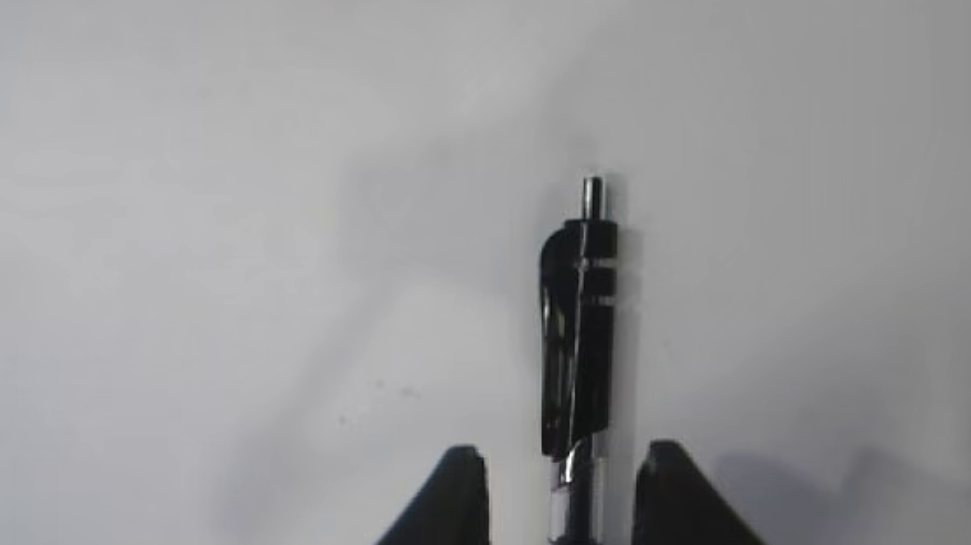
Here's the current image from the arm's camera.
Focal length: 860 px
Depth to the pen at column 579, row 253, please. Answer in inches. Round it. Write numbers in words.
Seven inches
